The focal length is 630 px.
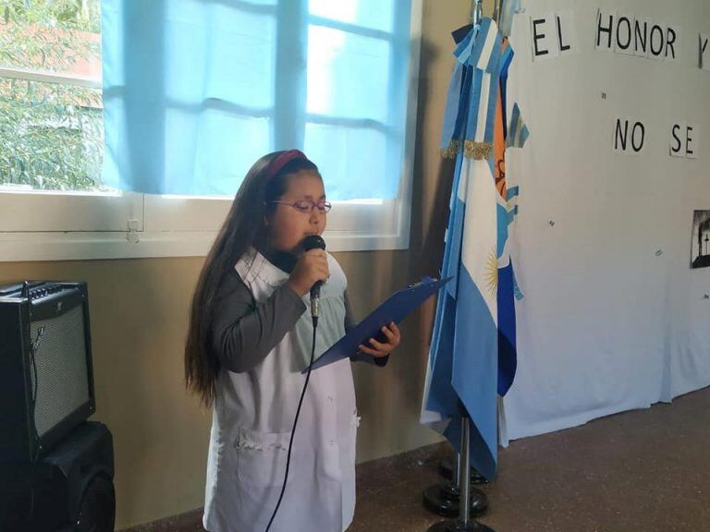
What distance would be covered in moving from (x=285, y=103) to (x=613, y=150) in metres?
1.69

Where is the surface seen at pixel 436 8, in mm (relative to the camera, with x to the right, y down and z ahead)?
(290, -912, 2244)

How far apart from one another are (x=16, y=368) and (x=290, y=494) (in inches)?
21.8

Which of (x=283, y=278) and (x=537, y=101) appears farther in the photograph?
(x=537, y=101)

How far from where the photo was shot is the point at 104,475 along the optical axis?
1.27m

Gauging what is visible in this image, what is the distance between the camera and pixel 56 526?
1.13 metres

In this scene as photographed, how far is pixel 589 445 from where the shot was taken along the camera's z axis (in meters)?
2.68

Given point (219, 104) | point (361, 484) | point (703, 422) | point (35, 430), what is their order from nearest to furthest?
point (35, 430) < point (219, 104) < point (361, 484) < point (703, 422)

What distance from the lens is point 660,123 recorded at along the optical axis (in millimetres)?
3037

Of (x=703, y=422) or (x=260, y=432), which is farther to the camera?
(x=703, y=422)

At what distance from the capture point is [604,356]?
296cm

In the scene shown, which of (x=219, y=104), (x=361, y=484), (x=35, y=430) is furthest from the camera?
(x=361, y=484)

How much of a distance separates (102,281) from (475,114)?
1.14 metres

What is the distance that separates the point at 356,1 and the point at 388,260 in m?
0.87

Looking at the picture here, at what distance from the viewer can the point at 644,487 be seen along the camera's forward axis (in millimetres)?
2312

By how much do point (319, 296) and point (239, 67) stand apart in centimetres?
82

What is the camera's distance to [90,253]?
1.60 metres

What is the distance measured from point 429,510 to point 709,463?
1.26 meters

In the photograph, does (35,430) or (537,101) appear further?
(537,101)

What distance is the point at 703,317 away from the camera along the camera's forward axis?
3.44 meters

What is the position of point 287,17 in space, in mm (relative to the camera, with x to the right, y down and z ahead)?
(-195, -716, 1820)

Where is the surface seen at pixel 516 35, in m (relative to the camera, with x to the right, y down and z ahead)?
(0.61, -0.87, 2.38)

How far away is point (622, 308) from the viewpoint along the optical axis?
3.01 meters
